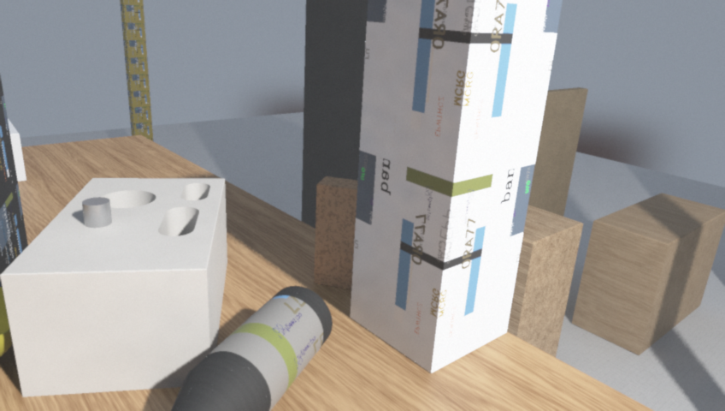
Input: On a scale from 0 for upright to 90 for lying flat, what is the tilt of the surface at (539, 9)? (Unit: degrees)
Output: 0°
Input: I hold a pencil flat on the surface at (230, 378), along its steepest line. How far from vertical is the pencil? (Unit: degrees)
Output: 61°
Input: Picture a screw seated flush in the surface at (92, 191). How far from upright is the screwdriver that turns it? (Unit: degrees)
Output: 0°
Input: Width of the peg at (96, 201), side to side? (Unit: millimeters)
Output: 17 millimeters
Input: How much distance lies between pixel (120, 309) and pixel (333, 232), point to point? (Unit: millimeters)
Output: 181 millimeters
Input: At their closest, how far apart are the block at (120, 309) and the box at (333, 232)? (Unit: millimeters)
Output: 74 millimeters
